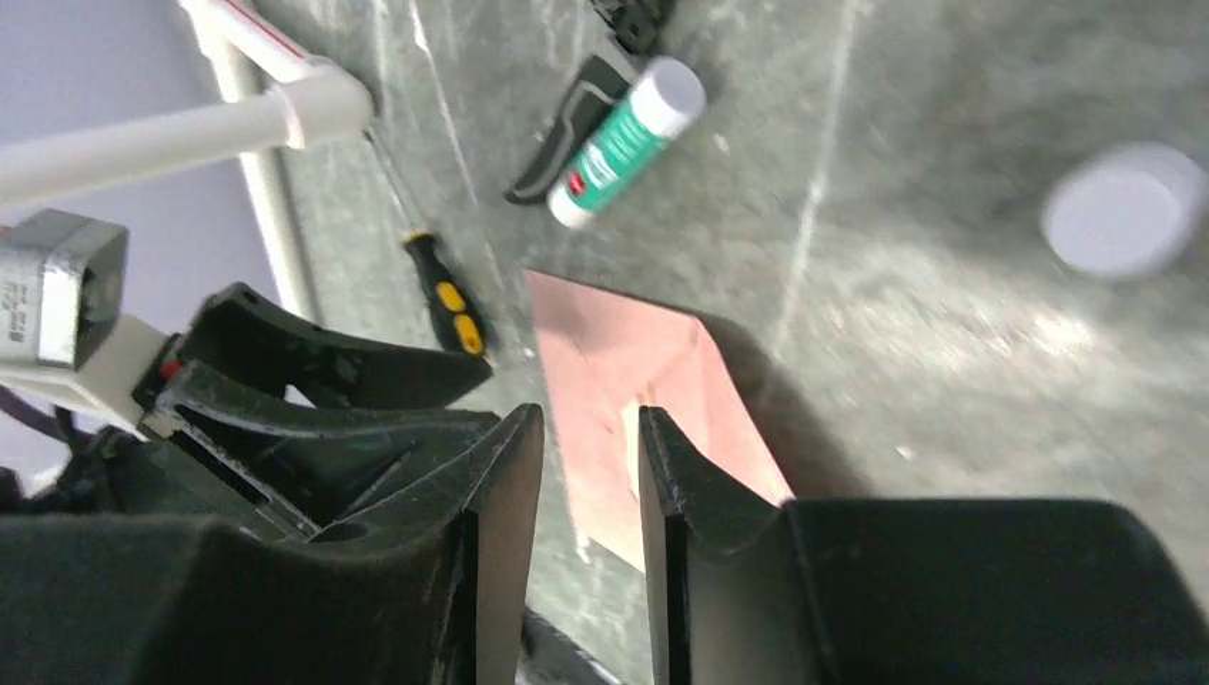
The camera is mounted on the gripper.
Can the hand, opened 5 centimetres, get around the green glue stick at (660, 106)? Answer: yep
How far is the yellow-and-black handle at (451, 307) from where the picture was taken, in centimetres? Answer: Depth: 34.8 centimetres.
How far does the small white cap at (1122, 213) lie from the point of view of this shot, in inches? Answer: Somewhere near 4.2 inches.
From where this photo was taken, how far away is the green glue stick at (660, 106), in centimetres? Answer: Close to 17.6 centimetres.
